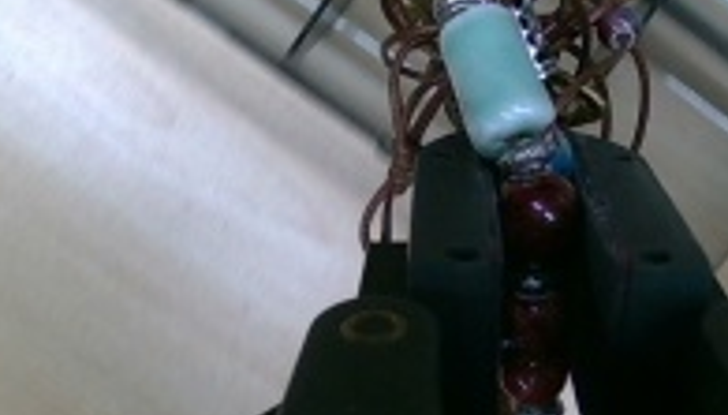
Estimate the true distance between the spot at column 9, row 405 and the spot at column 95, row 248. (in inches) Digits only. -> 2.0
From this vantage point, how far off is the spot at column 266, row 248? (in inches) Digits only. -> 8.5
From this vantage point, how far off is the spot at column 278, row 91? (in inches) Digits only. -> 8.2
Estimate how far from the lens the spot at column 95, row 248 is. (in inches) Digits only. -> 8.7
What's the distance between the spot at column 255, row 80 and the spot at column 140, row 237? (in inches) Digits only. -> 2.0
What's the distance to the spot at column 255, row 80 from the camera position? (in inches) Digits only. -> 8.2
